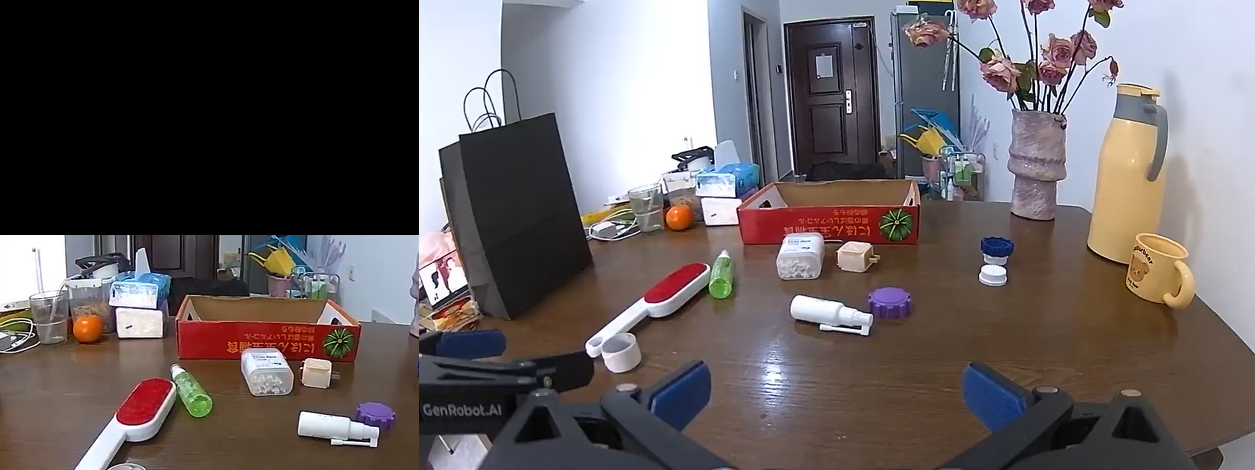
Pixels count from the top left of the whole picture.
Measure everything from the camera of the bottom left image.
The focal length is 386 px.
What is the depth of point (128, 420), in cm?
41.5
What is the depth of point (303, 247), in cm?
311.9
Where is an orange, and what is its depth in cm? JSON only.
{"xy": [87, 328], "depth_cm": 71.7}
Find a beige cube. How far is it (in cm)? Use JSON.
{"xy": [316, 372], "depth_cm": 56.9}
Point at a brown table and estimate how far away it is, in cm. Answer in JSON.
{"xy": [248, 465], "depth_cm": 39.8}
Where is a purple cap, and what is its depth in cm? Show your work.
Position in the image: (376, 416)
Edges: (356, 407), (395, 422)
Apparent size = √((395 - 356)² + (422 - 407)²) = 42 px
Physical size ≈ 5.4 cm
Depth = focal length × physical size / apparent size = 386 × 5.4 / 42 = 49.6 cm
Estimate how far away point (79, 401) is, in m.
0.511
